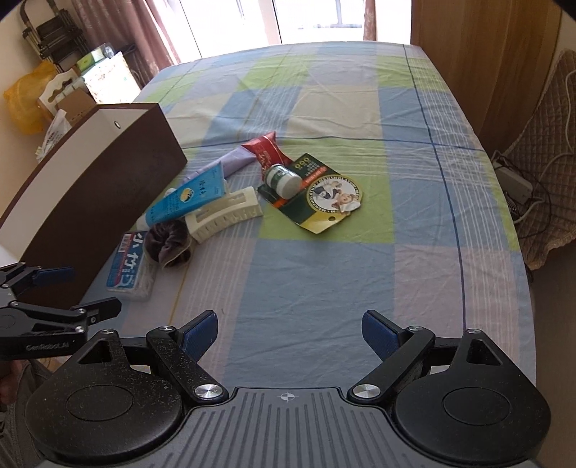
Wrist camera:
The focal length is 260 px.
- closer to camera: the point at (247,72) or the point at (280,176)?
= point at (280,176)
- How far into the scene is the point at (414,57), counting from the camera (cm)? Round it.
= 47
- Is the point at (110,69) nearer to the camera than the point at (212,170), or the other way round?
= point at (212,170)
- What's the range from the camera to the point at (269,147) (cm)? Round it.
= 33
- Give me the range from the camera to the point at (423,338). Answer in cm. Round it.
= 8
